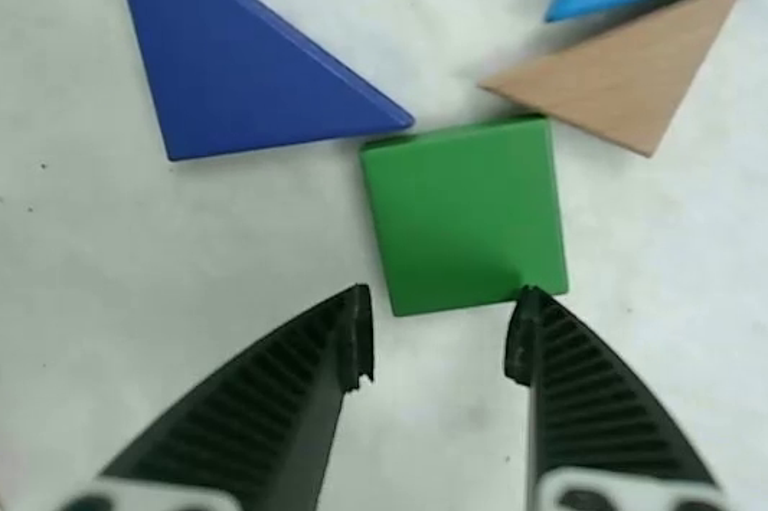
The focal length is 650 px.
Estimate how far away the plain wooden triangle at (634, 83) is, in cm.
11.5
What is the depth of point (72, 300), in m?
0.14
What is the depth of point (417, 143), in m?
0.12
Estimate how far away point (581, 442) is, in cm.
8.8
